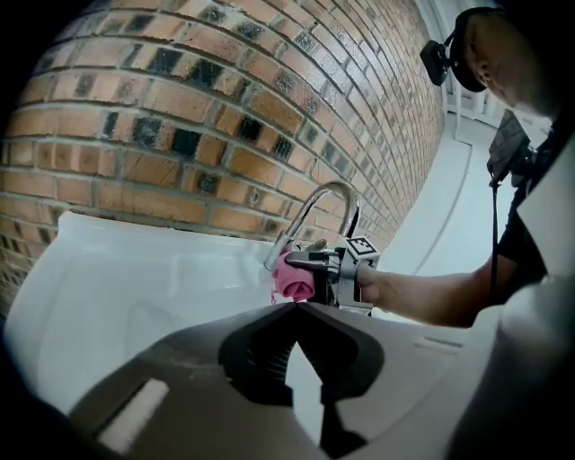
Prompt: How far apart, point to point, are the cloth located at (x=292, y=277) and the faucet located at (x=352, y=212), in inches? A rough figure will do. Return JSON.
Response: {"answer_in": 6}

Prompt: Farther one, the faucet located at (x=352, y=212) or the cloth located at (x=292, y=277)? Return JSON.
Response: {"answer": "cloth"}

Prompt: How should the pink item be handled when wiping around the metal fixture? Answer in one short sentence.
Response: Grip it firmly in a bunch and wipe with gentle pressure.

Prompt: Depth of the surface at (x=297, y=217) from the viewer, in inches? A rough figure will do. Return JSON.
Response: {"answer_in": 12}

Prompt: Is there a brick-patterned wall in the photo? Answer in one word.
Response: Yes

Prompt: Which is at less depth: the surface at (x=320, y=260) or the surface at (x=382, y=213)? Return JSON.
Response: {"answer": "surface at (x=320, y=260)"}

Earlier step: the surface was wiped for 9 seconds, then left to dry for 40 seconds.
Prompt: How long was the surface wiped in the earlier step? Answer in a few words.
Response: 9 seconds

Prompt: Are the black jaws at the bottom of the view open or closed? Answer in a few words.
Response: They look open.

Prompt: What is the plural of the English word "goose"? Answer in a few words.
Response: Geese

